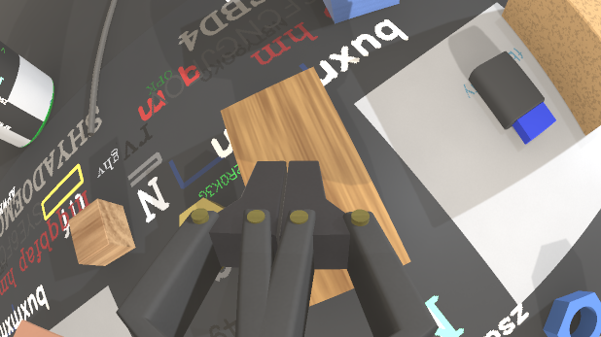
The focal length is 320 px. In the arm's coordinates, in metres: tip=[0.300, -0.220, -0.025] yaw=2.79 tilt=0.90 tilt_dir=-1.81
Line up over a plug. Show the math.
Plug: pixel (512, 96)
Going straight down, the gripper lands at: (296, 185)
Gap right in the image ≈ 0.096 m
Gap up in the image ≈ 0.037 m
Image right, in the arm's axes = (cos(yaw), sin(yaw)) = (cos(2.79), sin(2.79)) = (-0.939, 0.344)
Image up, in the arm's axes = (-sin(yaw), cos(yaw)) = (-0.344, -0.939)
Move = gap right × image right + gap up × image up = 0.096 × (-0.939, 0.344) + 0.037 × (-0.344, -0.939) = (-0.103, -0.002) m
Goal = tip + move = (0.300, -0.220) + (-0.103, -0.002) = (0.197, -0.222) m
Distance to move = √((-0.103)² + (-0.002)²) = 0.103 m
Lined up already (within 0.02 m)? 0.103 ≥ 0.02, so no
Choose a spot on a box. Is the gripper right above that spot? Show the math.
Box: pixel (586, 33)
Going straight down, the gripper lands at: (296, 185)
Gap right in the image ≈ 0.131 m
Gap up in the image ≈ 0.055 m
Image right, in the arm's axes = (cos(yaw), sin(yaw)) = (cos(2.79), sin(2.79)) = (-0.939, 0.344)
Image up, in the arm's axes = (-sin(yaw), cos(yaw)) = (-0.344, -0.939)
Move = gap right × image right + gap up × image up = 0.131 × (-0.939, 0.344) + 0.055 × (-0.344, -0.939) = (-0.142, -0.007) m
Goal = tip + move = (0.300, -0.220) + (-0.142, -0.007) = (0.158, -0.227) m
Distance to move = √((-0.142)² + (-0.007)²) = 0.142 m
Lined up (within 0.02 m)? 0.142 ≥ 0.02, so no
